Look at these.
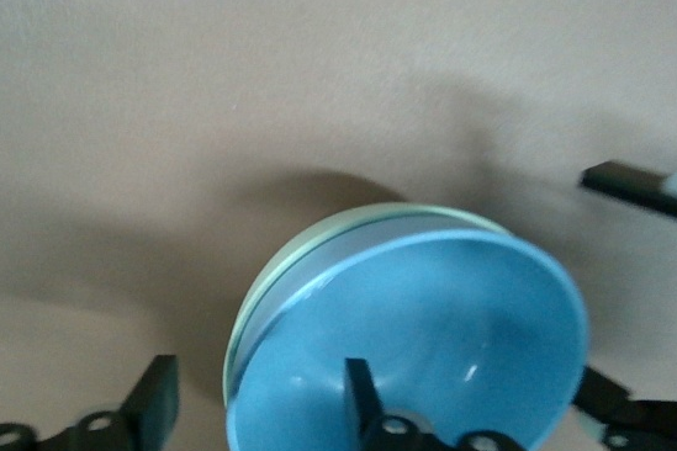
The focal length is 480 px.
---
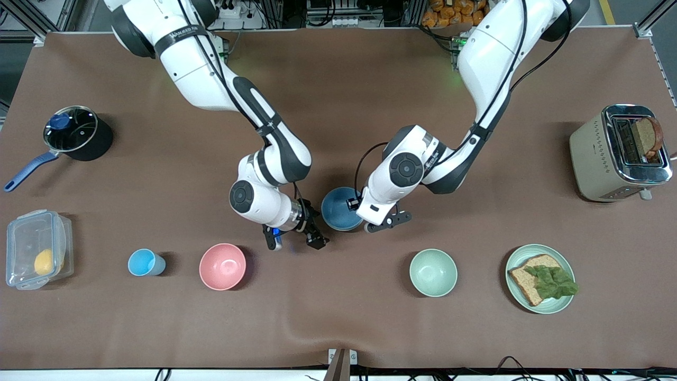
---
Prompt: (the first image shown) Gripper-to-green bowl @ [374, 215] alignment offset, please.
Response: right 39 mm, up 63 mm

